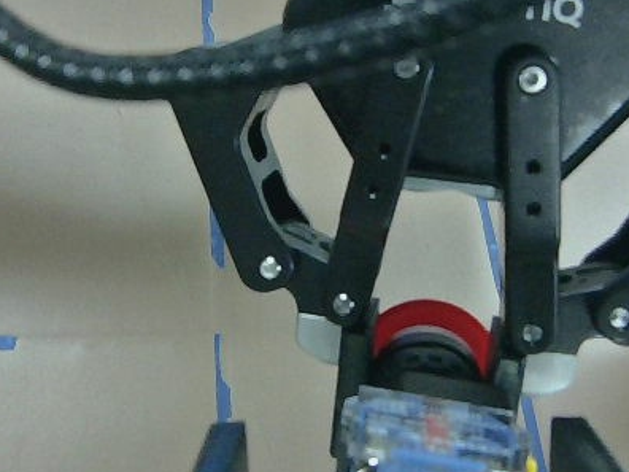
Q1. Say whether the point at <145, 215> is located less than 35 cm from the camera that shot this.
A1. nope

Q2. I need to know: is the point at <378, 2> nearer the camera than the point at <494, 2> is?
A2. nope

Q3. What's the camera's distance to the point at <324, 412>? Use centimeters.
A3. Roughly 54 cm from the viewpoint.

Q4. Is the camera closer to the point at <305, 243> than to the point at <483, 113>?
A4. nope

